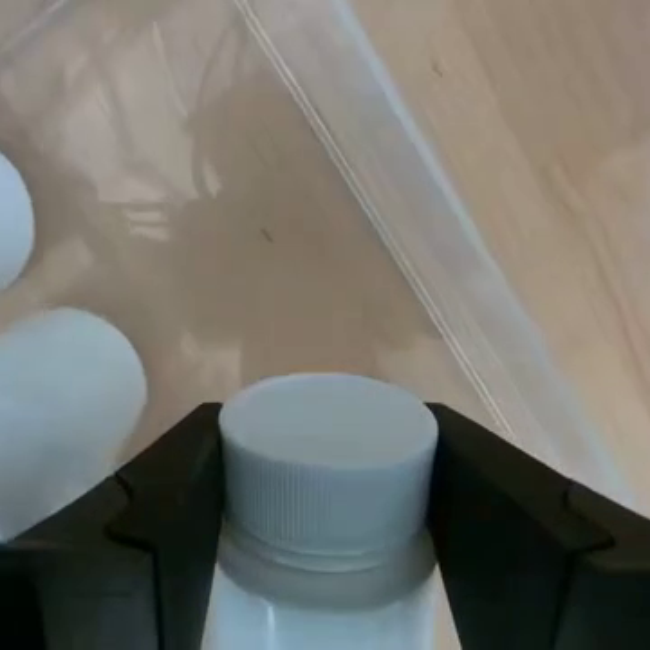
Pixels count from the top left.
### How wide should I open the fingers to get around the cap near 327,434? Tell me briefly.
Roughly 3 centimeters.

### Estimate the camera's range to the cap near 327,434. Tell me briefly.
9 centimeters or so.

